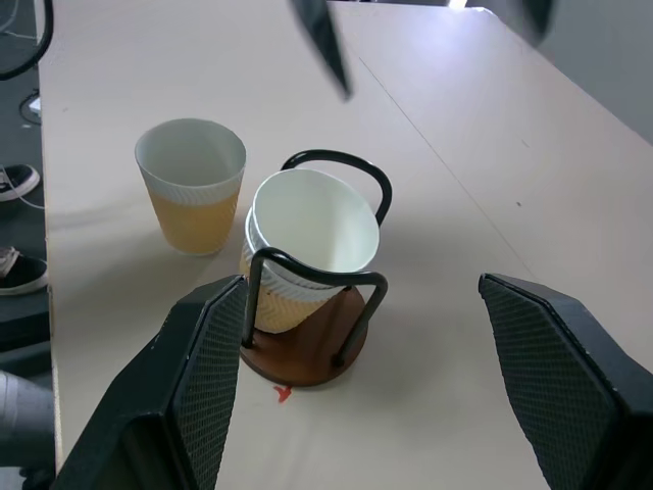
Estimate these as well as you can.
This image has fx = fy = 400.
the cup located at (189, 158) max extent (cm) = 9.9
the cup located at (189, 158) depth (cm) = 29.5
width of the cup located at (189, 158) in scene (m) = 0.067
